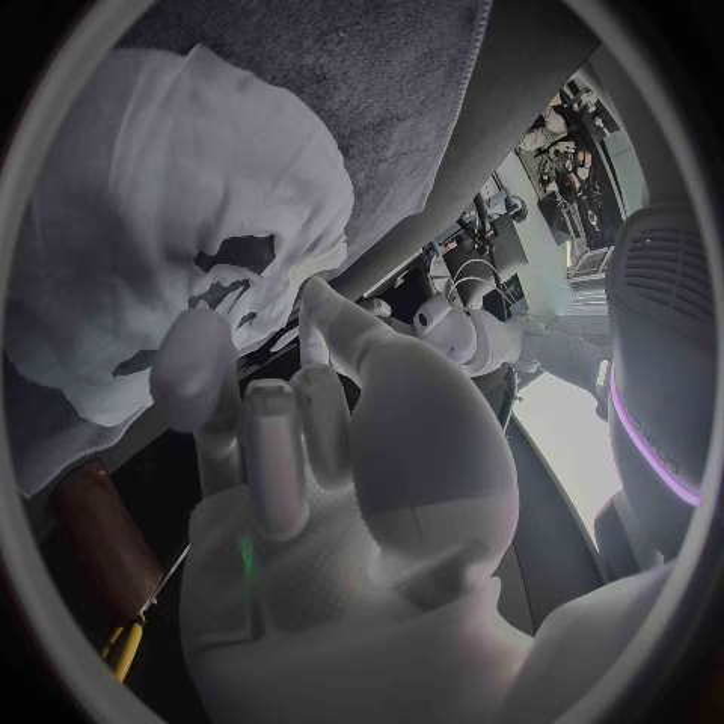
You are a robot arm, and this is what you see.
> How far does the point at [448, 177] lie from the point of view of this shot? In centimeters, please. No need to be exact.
19 centimeters
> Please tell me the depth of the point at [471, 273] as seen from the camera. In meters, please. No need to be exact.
1.10 meters
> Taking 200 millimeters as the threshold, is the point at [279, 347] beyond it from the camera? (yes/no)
Yes
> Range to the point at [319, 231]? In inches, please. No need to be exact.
5 inches
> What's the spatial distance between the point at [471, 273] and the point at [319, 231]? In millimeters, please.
1267 millimeters
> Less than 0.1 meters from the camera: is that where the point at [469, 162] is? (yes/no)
No
